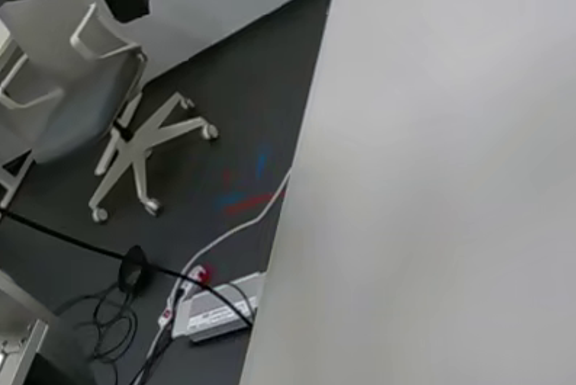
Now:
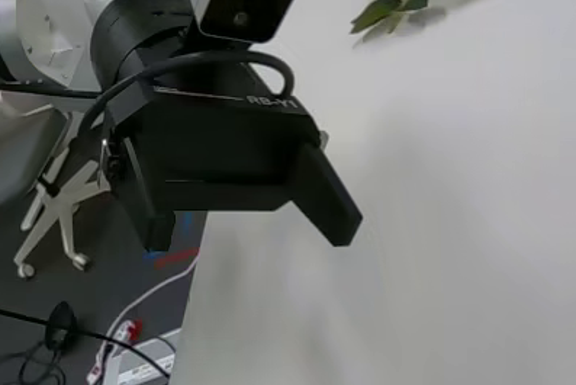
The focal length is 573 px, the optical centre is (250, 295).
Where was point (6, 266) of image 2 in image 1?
[81, 210]
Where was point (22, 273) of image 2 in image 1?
[96, 217]
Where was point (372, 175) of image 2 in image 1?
[479, 106]
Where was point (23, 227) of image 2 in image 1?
[98, 172]
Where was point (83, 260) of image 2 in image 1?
[155, 205]
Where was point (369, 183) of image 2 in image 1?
[476, 116]
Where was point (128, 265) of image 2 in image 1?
[199, 211]
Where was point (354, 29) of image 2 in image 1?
out of view
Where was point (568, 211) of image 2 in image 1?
out of view
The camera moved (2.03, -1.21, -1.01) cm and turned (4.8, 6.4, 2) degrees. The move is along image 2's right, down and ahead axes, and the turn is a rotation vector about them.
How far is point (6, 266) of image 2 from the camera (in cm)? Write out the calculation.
In image 1: (81, 210)
Lens distortion: small
Corrected for the turn = (81, 210) rotated by (-4.8, -6.4, -2) degrees = (8, 263)
Shift in y = 263 - 266 = -3 px, too small to triangulate
Estimated depth ~ 274.3 cm
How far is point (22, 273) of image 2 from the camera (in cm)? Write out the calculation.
In image 1: (96, 217)
Lens distortion: small
Corrected for the turn = (96, 217) rotated by (-4.8, -6.4, -2) degrees = (25, 270)
Shift in x = 25 - 22 = 3 px, too small to triangulate
Estimated depth ~ 247.9 cm
